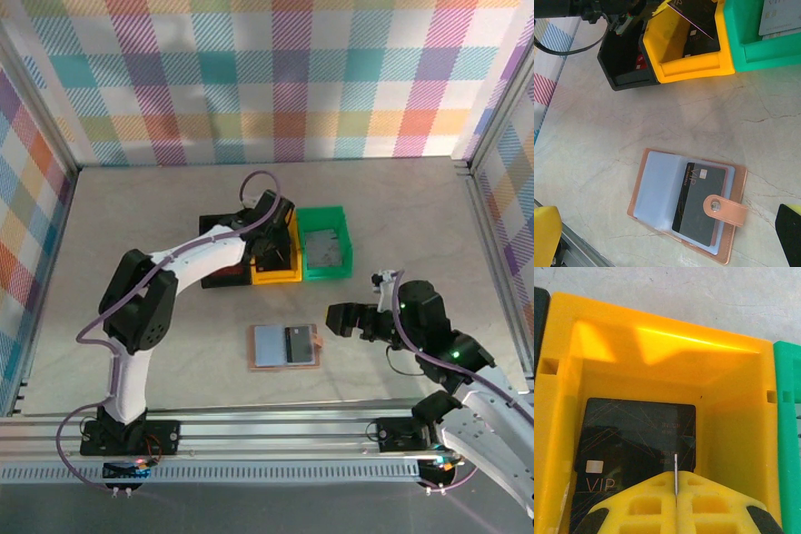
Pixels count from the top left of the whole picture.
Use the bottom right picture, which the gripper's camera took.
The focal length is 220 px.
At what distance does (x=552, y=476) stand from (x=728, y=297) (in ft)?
0.722

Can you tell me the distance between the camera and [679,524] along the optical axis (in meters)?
0.057

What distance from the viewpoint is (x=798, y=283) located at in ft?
0.845

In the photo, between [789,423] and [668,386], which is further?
[668,386]

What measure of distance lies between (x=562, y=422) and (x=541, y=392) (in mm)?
16

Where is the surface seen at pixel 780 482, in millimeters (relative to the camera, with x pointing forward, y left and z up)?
(112, -60, -43)

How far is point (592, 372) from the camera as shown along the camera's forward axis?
163 millimetres

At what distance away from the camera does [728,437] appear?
0.148m

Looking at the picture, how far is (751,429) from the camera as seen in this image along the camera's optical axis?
12.8cm

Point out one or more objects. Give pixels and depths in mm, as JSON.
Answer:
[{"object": "yellow bin", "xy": [655, 322], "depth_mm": 108}, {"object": "black VIP card", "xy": [639, 439], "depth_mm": 166}]

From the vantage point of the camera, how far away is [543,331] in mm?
95

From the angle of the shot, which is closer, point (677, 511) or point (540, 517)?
point (677, 511)

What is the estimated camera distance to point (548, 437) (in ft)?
0.283

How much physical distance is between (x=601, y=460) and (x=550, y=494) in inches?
2.65

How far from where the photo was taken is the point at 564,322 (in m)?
0.096

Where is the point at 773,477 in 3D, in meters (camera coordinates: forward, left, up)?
(0.113, -0.056, -0.041)

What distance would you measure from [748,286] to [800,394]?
0.128m

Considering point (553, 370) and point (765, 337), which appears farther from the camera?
point (765, 337)
